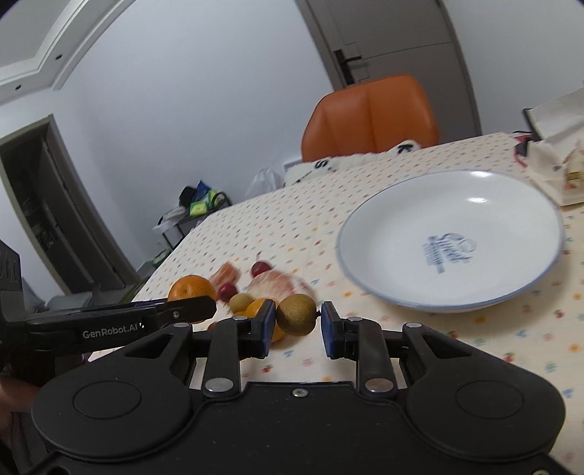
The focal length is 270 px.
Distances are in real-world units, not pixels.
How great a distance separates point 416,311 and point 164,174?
227.3 centimetres

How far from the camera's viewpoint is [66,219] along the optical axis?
221.3cm

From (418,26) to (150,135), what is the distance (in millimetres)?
2091

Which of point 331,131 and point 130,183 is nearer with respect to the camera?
point 331,131

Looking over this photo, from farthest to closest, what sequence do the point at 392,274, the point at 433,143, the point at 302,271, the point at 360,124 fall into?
the point at 360,124
the point at 433,143
the point at 302,271
the point at 392,274

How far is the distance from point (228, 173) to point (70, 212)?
1.937 metres

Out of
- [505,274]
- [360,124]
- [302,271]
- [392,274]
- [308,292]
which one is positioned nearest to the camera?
[505,274]

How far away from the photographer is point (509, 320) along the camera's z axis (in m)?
0.144

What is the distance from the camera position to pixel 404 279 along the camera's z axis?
0.221 m

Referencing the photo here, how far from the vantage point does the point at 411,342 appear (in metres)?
0.079

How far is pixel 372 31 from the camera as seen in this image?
1.229 metres

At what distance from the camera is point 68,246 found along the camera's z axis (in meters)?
2.507

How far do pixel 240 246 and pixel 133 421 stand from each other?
1.272 ft

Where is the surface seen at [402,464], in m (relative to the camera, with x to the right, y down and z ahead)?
(0.018, 0.038, 0.033)

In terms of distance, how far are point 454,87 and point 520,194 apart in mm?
1617

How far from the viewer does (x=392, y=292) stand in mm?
205

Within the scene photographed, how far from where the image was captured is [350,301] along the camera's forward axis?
23.2 centimetres

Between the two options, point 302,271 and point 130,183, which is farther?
point 130,183

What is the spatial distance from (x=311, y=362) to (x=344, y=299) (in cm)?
6.7

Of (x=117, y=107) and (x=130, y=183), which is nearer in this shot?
(x=117, y=107)

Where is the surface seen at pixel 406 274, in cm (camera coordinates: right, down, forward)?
(9.3, 2.9, 22.4)

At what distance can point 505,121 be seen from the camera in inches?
40.50

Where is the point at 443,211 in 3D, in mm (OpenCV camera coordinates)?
(156, -33, 269)
